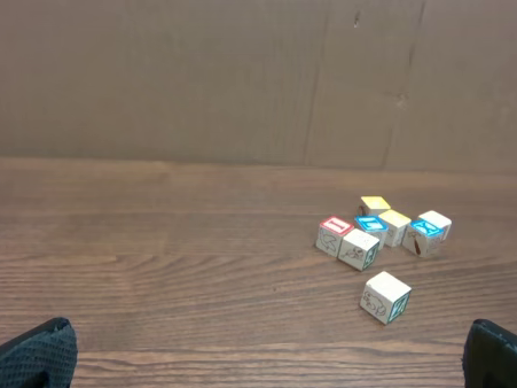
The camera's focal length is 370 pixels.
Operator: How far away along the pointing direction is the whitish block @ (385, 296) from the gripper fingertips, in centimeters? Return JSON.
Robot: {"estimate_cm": 18.9}
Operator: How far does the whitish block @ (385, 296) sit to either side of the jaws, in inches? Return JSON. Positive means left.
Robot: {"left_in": -4.2}
